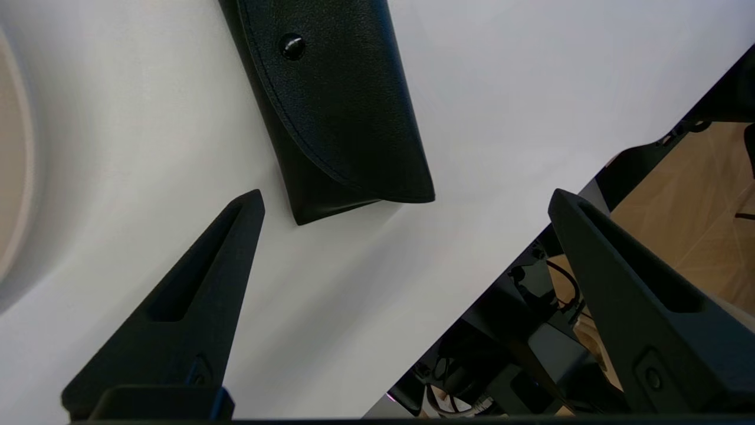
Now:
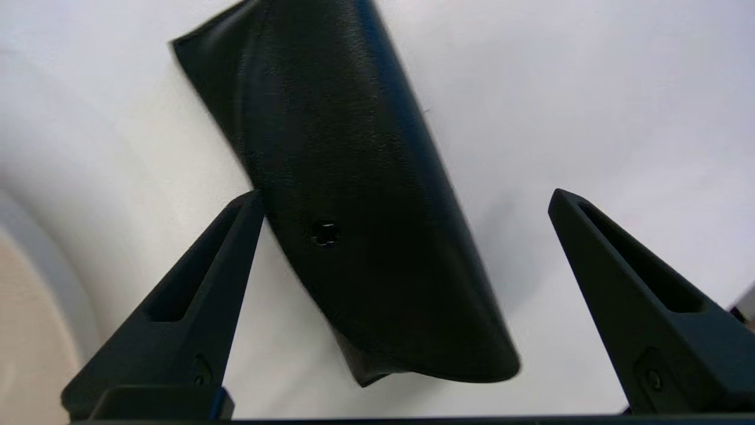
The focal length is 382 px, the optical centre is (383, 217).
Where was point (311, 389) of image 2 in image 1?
hidden
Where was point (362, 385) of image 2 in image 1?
[298, 222]
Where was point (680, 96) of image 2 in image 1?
[550, 25]
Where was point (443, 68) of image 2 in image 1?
out of view
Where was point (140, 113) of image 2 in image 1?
out of view
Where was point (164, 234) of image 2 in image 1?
[113, 47]
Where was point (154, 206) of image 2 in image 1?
[104, 15]
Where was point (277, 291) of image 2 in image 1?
[225, 128]
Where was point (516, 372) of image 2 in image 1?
[433, 198]
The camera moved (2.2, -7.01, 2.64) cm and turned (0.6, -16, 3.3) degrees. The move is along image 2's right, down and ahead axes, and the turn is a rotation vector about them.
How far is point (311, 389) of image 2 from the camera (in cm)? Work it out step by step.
Match in image 1: hidden, so can't triangulate
Estimated depth ≈ 18.0 cm
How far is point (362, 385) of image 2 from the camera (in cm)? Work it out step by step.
Match in image 1: (298, 222)
Lens distortion: small
Corrected for the turn = (298, 222) rotated by (-0.6, 16, -3.3) degrees = (407, 228)
Parallax in y = 228 − 385 = -157 px
Pixels from centre = 228 − 217 = 11 px
Depth = (focal length × move down − pixels from centre × move ahead) / parallax = (382 × (-7.01) − 11 × 2.64) / (-157) = (-2677.82 − 29.04) / (-157) = -2706.86 / (-157) = 17.2 cm
